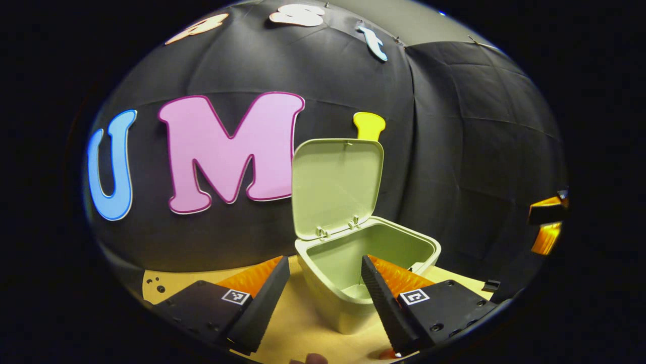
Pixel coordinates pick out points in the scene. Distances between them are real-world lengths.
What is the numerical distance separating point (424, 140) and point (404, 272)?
2.517ft

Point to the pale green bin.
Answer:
(333,313)

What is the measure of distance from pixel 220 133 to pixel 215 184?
137 millimetres

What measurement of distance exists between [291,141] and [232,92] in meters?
0.216

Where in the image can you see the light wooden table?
(298, 323)

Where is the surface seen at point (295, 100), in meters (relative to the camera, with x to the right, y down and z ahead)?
(-0.073, -0.256, 0.367)

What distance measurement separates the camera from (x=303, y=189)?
0.263m

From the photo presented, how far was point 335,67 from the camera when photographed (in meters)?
0.386

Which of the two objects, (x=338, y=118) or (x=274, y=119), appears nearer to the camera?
(x=274, y=119)

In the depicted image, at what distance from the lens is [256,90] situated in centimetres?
30.4

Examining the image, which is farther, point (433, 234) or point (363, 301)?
point (433, 234)

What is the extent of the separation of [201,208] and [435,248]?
1.671 feet

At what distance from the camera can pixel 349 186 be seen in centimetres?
31.3

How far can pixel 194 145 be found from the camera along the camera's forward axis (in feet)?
0.876

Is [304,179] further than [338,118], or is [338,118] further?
[338,118]

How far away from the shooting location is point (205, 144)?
0.282 meters

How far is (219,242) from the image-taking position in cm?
37.6

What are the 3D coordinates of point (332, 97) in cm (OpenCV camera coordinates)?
(2.8, -30.4, 41.8)

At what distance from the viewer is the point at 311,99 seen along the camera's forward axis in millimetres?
388
